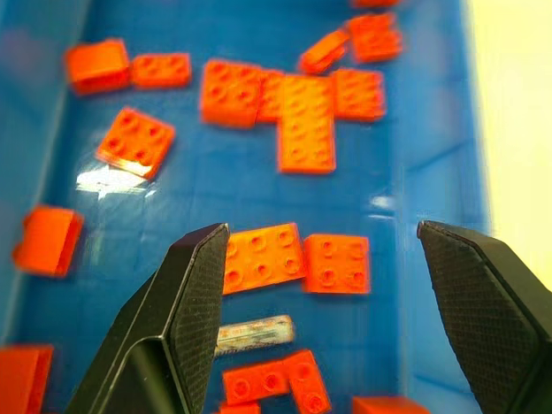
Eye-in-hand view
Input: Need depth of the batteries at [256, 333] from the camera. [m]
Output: approx. 0.166 m
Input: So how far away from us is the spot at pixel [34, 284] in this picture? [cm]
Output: approx. 15.9 cm
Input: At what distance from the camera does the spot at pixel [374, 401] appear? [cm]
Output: approx. 16.9 cm
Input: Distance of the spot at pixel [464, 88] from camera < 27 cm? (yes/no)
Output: yes
